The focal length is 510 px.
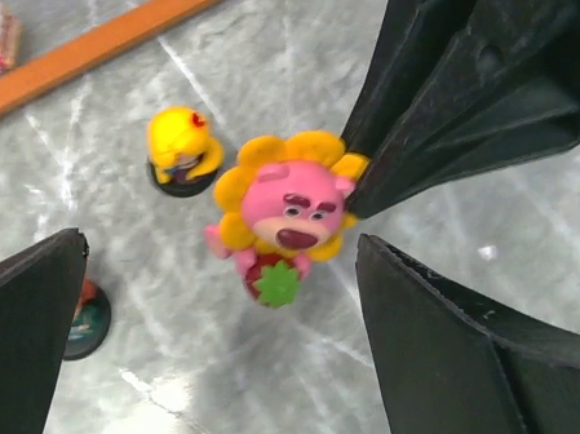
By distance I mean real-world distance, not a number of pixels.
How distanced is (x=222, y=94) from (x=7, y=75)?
0.469 ft

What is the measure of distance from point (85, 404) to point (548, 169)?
30.9 centimetres

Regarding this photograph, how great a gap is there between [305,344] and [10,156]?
22.6 cm

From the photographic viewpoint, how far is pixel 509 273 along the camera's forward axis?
308 millimetres

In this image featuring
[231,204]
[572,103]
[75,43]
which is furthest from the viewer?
[75,43]

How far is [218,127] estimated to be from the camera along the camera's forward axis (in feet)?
1.083

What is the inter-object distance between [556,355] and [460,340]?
0.056 ft

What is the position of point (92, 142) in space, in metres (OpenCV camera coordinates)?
(-0.132, -0.049, 0.324)

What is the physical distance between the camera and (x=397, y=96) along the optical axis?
167 mm

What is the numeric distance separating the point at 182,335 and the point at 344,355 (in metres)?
0.092

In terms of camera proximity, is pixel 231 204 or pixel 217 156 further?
pixel 217 156

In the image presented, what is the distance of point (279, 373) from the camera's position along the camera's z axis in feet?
0.938

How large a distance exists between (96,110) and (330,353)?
0.218m

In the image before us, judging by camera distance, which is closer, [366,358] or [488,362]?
[488,362]

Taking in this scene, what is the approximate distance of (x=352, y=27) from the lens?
35.7 cm

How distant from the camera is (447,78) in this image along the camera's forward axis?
14.0 centimetres

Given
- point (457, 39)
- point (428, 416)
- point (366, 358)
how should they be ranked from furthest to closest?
point (366, 358)
point (457, 39)
point (428, 416)

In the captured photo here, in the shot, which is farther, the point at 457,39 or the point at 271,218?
the point at 271,218

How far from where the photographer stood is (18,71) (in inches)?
12.22

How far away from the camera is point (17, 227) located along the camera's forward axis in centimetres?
30.4

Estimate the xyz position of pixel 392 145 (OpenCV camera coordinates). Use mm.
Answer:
(32, -23, 164)

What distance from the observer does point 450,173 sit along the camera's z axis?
0.181 m

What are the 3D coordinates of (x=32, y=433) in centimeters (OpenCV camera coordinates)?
(-5.8, 4.9, 11.1)
